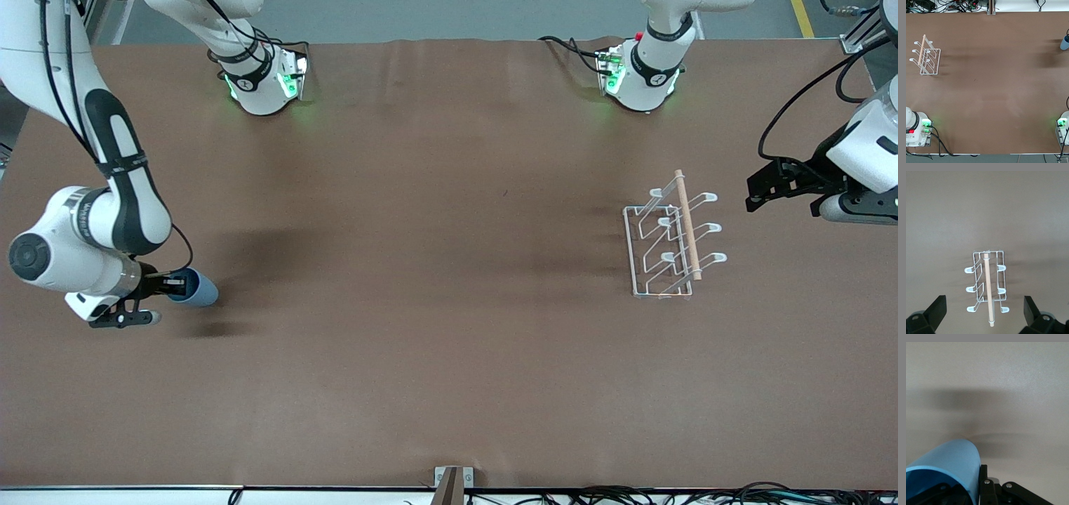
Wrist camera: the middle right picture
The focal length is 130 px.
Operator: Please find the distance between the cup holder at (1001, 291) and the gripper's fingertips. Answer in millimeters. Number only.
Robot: 288
